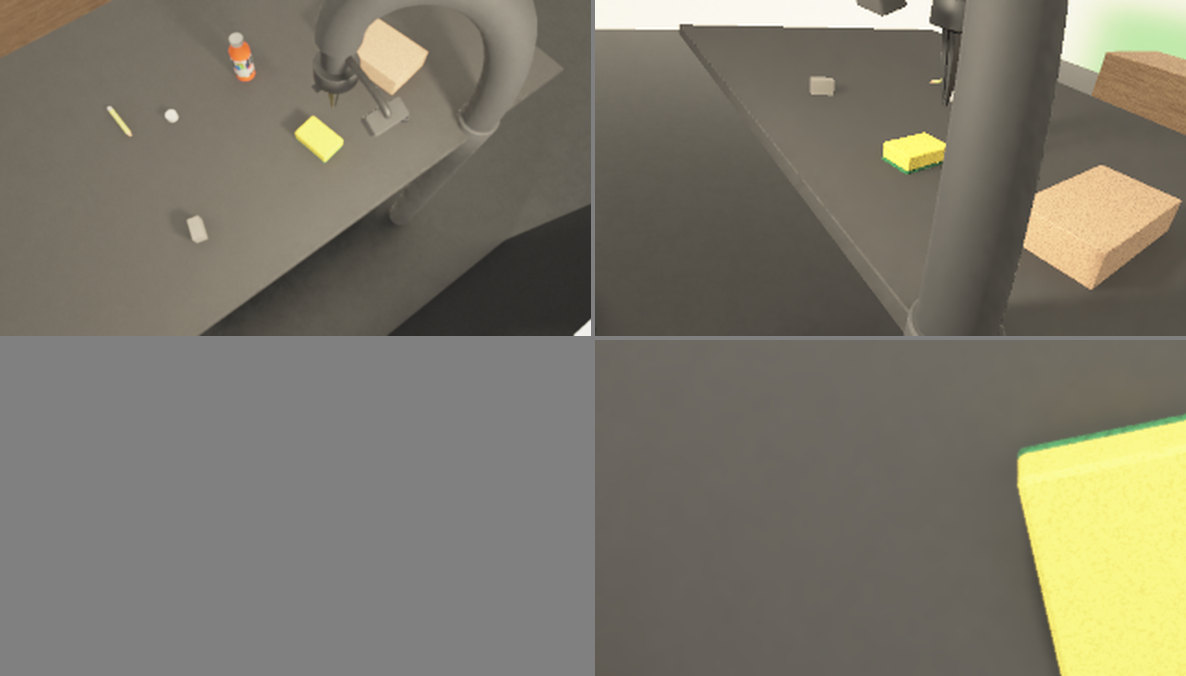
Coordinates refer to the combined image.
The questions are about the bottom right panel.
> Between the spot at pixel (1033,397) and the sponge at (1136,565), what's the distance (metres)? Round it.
0.06m.
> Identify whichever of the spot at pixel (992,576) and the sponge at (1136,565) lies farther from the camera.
The spot at pixel (992,576).
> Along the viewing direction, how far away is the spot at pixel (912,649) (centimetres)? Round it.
28cm.
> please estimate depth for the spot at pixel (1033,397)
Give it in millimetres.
240mm.
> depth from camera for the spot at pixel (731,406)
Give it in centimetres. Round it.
26cm.
